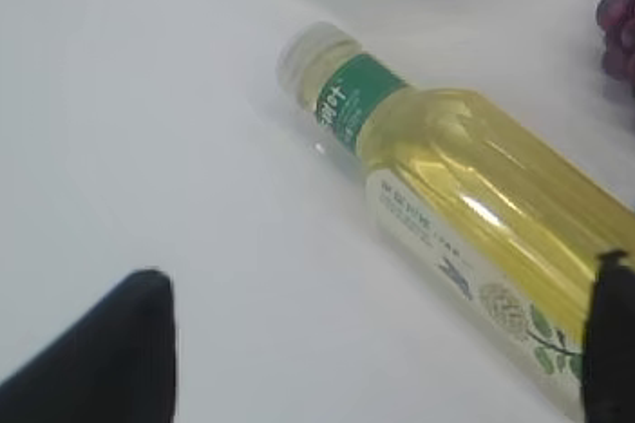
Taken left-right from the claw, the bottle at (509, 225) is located 0.05 meters to the right.
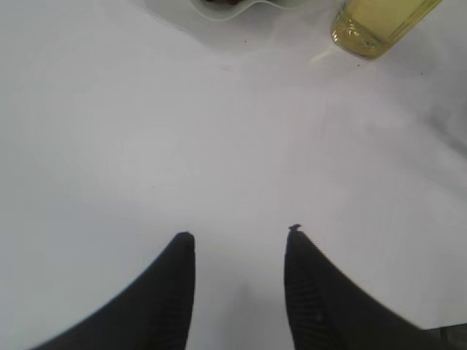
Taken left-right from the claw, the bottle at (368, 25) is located 0.12 meters to the right.
